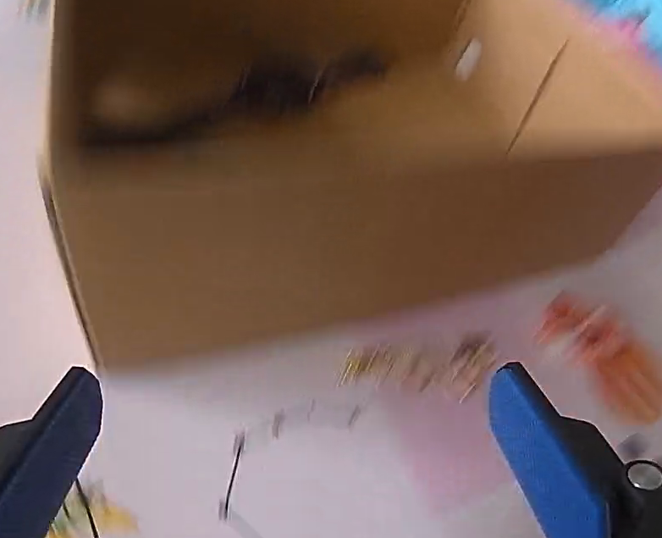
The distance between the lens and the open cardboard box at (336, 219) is 16.4 centimetres.
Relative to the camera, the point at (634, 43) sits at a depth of 53.7 centimetres.
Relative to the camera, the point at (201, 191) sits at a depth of 13.2 centimetres.
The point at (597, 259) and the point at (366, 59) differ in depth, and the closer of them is the point at (597, 259).
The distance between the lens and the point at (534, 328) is 26.3 centimetres.
